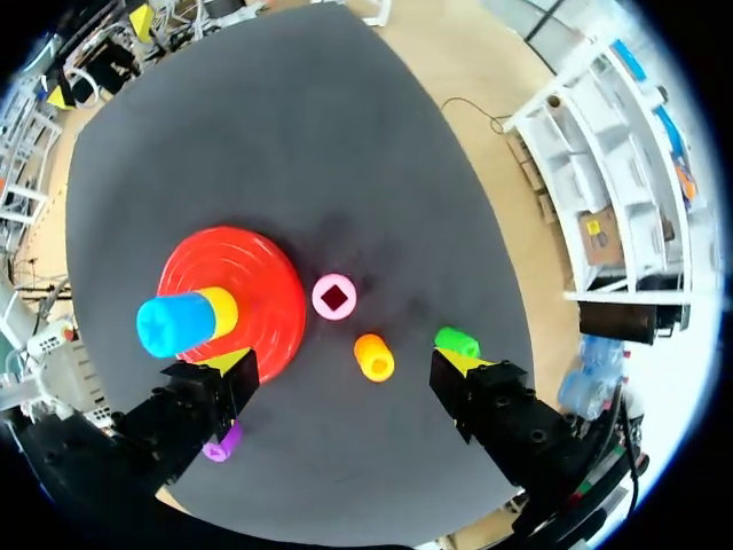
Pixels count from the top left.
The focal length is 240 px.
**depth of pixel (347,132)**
Looks like 25cm.

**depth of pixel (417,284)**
Looks like 25cm.

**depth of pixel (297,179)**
Looks like 24cm.

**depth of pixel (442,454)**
Looks like 24cm.

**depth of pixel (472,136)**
Looks like 105cm.

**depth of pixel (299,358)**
Looks like 24cm.

